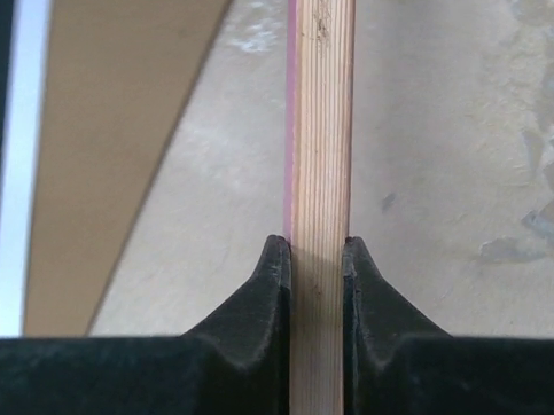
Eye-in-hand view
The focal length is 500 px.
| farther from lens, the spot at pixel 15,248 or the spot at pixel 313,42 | The spot at pixel 15,248. |
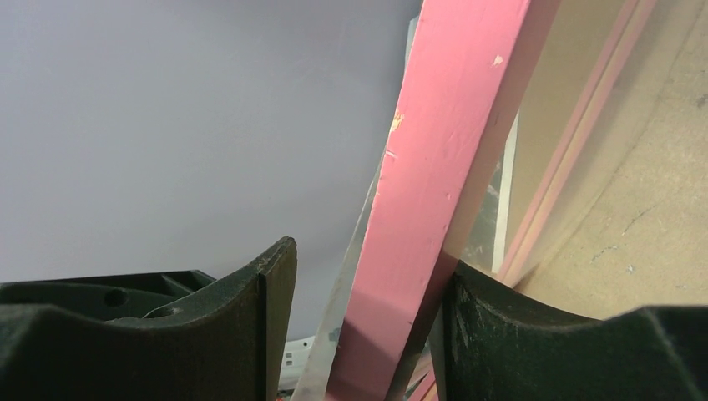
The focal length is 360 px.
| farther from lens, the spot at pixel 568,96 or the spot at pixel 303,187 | The spot at pixel 303,187. |
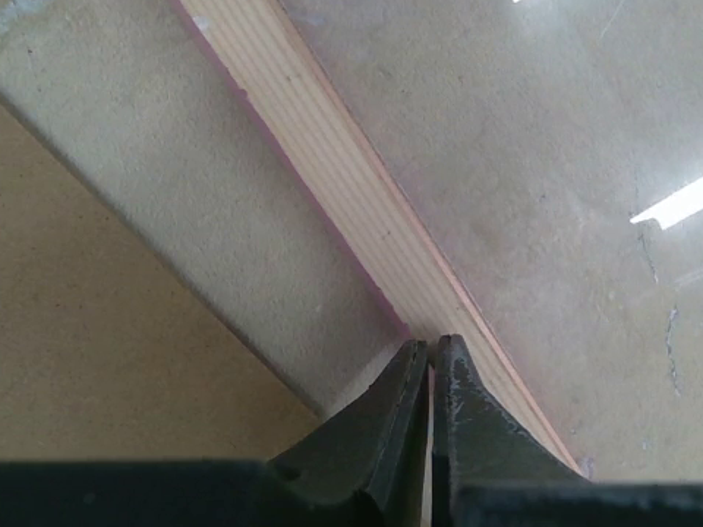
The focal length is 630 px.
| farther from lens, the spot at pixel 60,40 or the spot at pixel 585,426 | The spot at pixel 585,426. |
